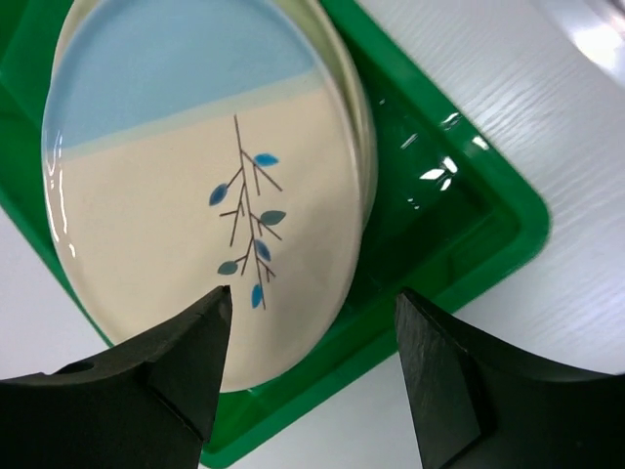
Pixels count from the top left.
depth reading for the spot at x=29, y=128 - 30.1cm
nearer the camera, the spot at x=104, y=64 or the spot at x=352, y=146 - the spot at x=352, y=146
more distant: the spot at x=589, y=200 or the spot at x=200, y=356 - the spot at x=589, y=200
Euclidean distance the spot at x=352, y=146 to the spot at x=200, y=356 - 10.3cm
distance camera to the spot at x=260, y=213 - 19.0cm
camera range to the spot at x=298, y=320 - 18.8cm
